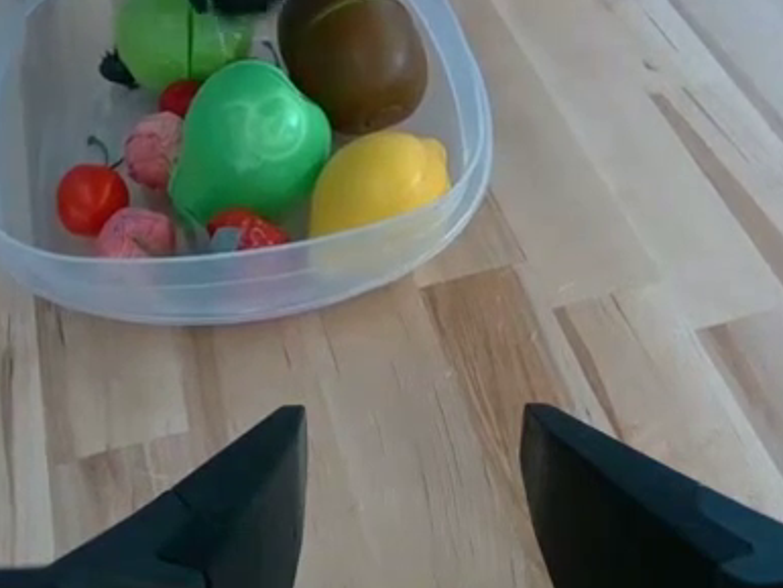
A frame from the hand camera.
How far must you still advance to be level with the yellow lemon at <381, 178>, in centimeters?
11 cm

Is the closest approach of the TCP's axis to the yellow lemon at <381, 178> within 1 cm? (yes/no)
no

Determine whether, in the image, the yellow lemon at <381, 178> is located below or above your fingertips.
above

